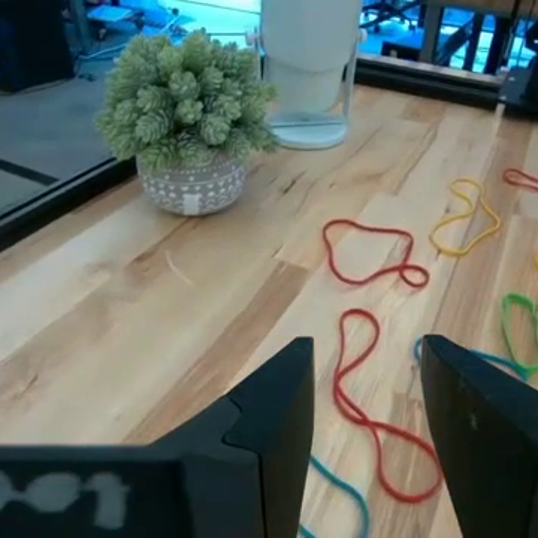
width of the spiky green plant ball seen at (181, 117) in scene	91 mm
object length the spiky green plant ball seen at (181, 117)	134 mm
